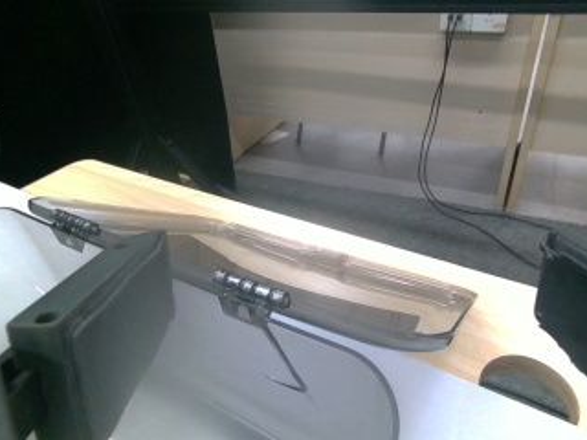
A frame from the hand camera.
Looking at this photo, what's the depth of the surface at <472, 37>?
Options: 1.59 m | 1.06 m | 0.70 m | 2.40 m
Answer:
1.06 m
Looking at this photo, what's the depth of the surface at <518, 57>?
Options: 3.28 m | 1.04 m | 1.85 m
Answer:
1.04 m
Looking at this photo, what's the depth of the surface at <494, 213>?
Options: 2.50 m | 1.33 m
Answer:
1.33 m
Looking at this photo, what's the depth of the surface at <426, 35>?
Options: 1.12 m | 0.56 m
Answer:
1.12 m
